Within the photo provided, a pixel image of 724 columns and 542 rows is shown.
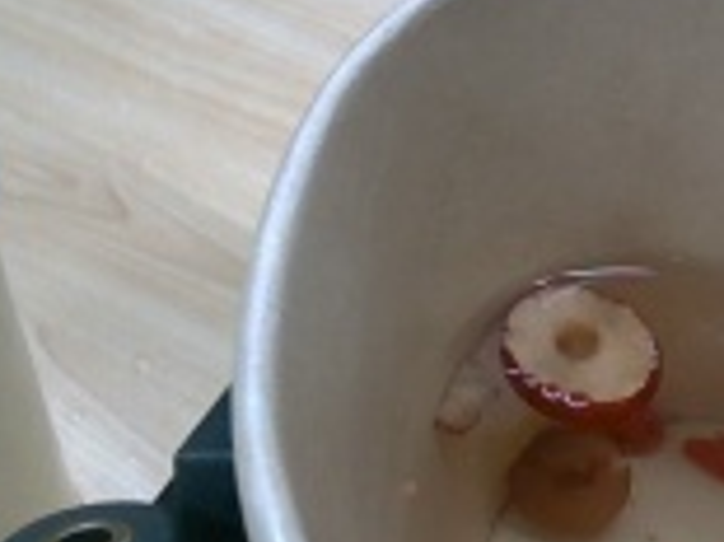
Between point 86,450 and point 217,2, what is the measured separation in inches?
9.02

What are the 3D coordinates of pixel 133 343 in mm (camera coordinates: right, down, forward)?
(-66, 22, 328)

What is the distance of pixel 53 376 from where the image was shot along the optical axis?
1.054 ft

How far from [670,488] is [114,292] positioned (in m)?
0.252

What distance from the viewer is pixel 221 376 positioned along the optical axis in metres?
0.317

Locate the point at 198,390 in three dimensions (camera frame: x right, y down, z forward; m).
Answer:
(-0.045, 0.035, 0.314)

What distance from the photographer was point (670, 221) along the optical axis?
129mm

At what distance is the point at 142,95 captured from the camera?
1.358 ft

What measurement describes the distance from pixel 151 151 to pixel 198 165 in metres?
0.019

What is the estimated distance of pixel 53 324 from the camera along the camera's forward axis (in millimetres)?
335

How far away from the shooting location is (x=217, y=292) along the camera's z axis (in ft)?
1.119

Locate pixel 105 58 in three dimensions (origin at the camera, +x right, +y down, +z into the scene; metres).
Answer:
(-0.097, -0.084, 0.433)

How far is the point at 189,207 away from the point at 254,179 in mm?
25

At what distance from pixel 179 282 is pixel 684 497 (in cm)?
24.8

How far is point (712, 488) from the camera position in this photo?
0.116 metres

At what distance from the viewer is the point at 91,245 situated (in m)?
0.358

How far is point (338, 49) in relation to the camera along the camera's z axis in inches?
17.05
